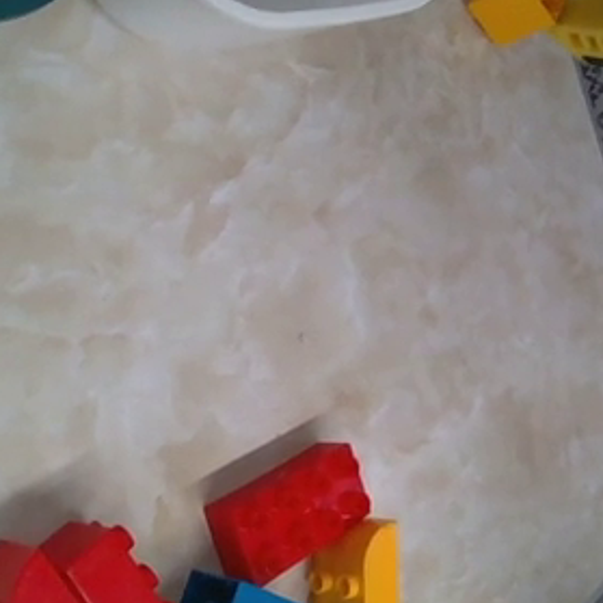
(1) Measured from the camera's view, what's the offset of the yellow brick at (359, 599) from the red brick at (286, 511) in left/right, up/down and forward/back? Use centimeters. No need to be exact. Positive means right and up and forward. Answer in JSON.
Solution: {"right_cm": 3, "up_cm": -4, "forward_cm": 1}
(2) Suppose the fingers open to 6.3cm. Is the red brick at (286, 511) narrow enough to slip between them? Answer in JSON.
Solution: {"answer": true}
